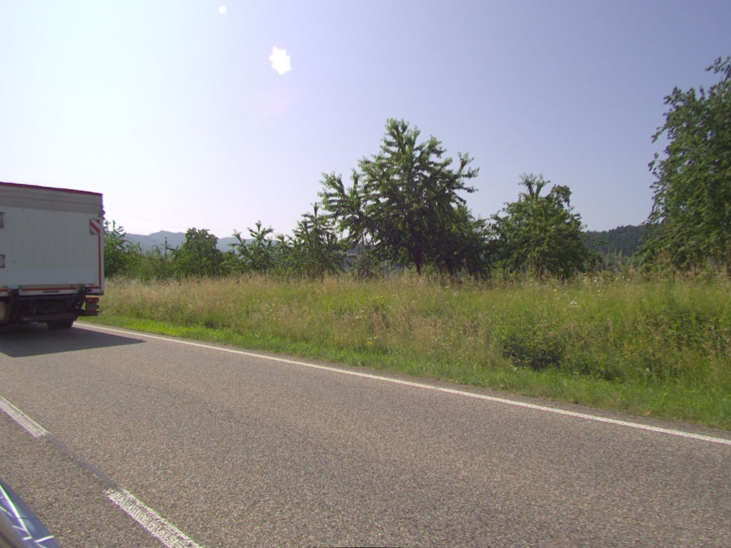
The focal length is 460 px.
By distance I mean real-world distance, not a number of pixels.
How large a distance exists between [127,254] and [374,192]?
1180 centimetres

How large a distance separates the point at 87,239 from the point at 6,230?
1.63m

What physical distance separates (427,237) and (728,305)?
16136mm

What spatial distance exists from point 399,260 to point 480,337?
13.8 metres

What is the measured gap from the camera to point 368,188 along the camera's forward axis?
753 inches

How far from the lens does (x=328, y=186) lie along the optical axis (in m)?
20.7

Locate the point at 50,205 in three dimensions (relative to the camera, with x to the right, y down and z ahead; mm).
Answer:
(-7113, -1513, 10349)

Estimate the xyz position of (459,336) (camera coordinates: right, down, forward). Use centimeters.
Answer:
(170, 109, 819)

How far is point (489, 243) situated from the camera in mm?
19128

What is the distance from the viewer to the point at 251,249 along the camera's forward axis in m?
30.5

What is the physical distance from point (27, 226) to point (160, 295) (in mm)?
9675

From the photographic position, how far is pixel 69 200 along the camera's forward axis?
10.7 m

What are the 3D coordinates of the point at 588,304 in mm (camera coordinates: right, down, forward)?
(4507, 602, 9178)

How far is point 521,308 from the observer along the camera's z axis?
30.1 ft

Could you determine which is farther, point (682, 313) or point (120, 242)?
point (120, 242)

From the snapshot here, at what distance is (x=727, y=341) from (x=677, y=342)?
2.03ft

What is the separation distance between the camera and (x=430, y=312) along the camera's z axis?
1052 cm

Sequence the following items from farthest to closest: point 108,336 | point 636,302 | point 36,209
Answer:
point 108,336 → point 36,209 → point 636,302

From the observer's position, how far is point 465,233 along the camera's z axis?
870 inches

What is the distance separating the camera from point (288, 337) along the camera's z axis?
34.7 feet

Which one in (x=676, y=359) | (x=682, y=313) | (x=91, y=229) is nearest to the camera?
(x=676, y=359)

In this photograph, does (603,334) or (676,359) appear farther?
(603,334)

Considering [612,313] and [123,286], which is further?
[123,286]
